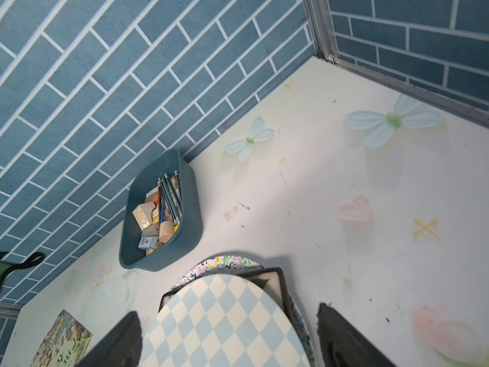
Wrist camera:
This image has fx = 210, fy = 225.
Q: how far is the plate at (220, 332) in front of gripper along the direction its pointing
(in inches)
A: 4 in.
